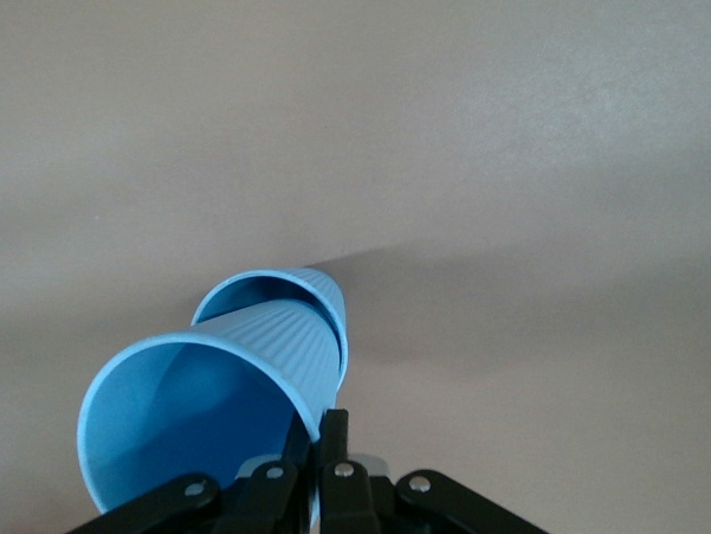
(1) What is the depth value of the held cup seen at (206, 415), in inches? Tell me briefly.
Solution: Roughly 8.0 in.
